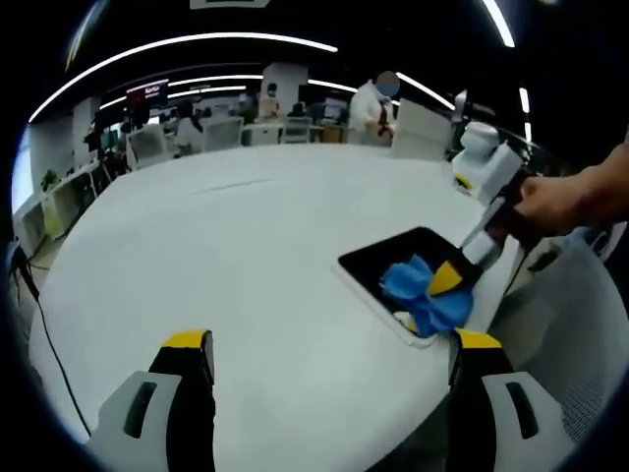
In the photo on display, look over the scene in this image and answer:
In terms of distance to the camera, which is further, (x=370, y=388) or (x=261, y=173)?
(x=261, y=173)

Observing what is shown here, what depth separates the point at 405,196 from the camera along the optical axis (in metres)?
0.568

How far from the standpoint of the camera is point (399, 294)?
0.236 metres

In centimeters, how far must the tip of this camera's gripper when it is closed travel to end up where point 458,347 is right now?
8.4

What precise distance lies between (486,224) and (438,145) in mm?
1551

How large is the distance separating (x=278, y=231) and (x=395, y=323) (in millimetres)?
234

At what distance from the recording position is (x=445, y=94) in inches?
129.54

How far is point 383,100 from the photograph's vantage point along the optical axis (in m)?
1.452

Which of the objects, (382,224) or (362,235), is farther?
(382,224)

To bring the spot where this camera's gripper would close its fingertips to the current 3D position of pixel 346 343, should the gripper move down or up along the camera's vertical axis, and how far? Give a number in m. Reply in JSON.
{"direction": "down", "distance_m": 0.053}

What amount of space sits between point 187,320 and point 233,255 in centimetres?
12.3

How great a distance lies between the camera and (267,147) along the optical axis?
104.7cm

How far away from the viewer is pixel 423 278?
0.229m

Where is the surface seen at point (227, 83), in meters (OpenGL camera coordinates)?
(-2.075, 3.352, -3.152)

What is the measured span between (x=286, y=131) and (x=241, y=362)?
3421mm

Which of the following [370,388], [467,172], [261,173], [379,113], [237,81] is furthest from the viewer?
[237,81]

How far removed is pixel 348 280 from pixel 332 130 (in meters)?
3.840

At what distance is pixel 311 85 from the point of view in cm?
381.5

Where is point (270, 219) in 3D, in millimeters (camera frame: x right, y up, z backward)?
(-100, 37, -378)

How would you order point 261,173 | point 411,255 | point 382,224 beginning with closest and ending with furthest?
point 411,255 → point 382,224 → point 261,173

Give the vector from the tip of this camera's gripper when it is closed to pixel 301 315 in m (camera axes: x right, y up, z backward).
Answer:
(-0.023, -0.031, -0.091)

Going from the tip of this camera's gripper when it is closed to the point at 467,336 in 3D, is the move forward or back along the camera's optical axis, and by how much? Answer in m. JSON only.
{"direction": "back", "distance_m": 0.040}

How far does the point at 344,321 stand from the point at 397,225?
25.9cm

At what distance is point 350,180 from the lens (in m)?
0.630

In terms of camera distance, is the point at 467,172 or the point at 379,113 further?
the point at 379,113

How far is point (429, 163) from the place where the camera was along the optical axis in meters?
1.245

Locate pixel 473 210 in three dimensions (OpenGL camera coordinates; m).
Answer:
(0.507, 0.099, -0.575)
